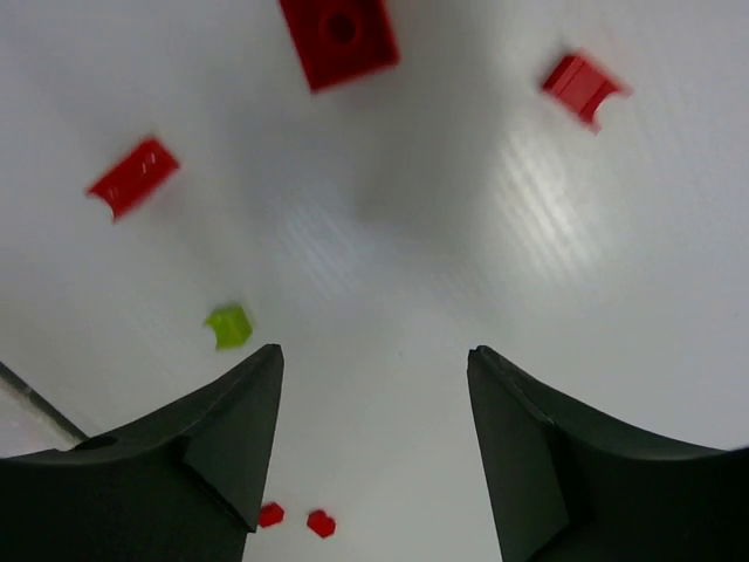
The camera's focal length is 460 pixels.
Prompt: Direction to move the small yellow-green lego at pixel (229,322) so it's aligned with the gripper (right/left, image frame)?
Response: right

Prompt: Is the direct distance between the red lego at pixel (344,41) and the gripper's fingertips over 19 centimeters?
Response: no

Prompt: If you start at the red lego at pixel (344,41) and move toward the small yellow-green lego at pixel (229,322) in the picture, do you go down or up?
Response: down

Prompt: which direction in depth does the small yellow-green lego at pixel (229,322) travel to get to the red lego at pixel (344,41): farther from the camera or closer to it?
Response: closer

